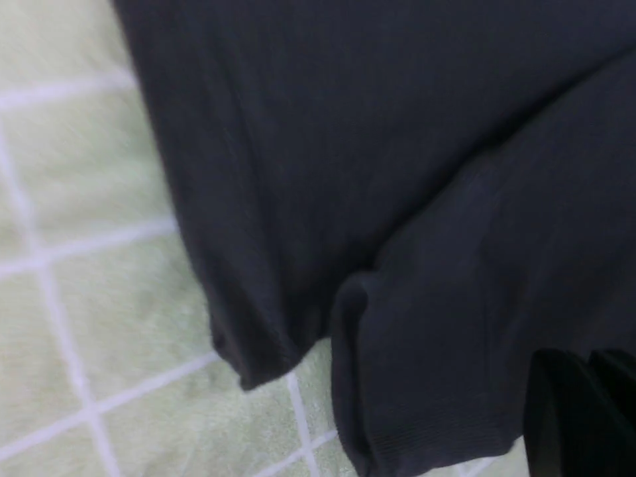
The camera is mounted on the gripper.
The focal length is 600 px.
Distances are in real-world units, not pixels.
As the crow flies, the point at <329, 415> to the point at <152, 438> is 2 in.
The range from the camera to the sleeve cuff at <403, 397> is 8 in.
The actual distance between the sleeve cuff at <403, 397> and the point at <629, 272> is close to 5 in.
